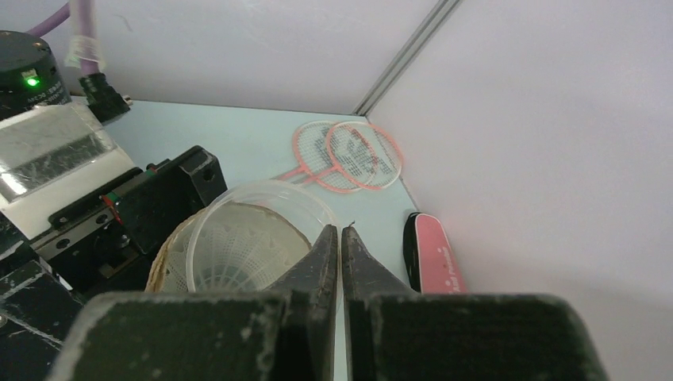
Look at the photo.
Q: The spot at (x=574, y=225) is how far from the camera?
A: 62.9 centimetres
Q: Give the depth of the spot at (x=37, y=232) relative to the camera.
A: 16.6 centimetres
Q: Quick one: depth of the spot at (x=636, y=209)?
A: 55.9 centimetres
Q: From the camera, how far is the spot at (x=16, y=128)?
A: 13.0 centimetres
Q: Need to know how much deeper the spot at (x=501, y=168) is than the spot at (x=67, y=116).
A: 58.2 centimetres
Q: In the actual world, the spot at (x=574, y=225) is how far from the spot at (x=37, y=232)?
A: 74.8 centimetres
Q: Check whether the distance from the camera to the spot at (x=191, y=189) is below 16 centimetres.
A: no
